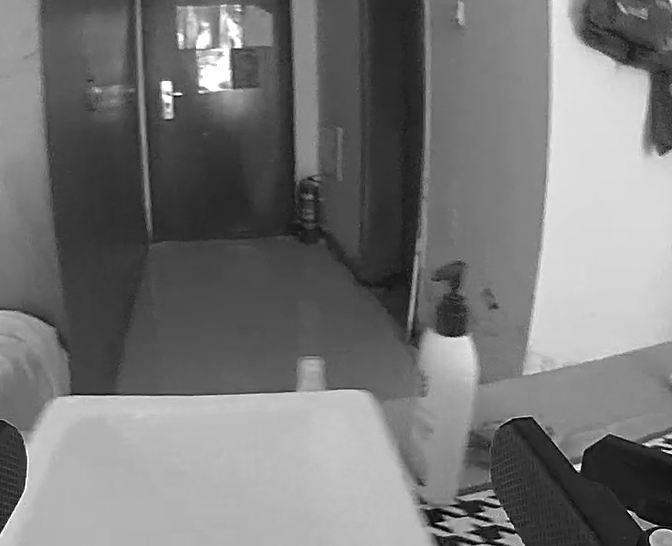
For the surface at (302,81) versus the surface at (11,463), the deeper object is the surface at (302,81).
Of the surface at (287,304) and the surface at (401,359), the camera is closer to the surface at (401,359).
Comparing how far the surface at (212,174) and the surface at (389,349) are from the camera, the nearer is the surface at (389,349).
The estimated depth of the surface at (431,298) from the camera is 2.25 m.
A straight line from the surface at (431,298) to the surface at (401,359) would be 0.28 m long.
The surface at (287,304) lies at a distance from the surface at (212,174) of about 1.39 m.
